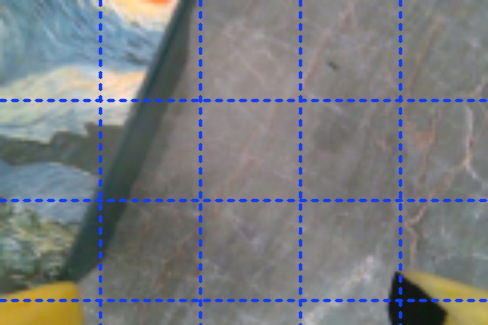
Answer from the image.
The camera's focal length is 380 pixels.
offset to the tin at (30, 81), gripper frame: 5.7 centimetres to the left, 4.3 centimetres up, 3.3 centimetres forward
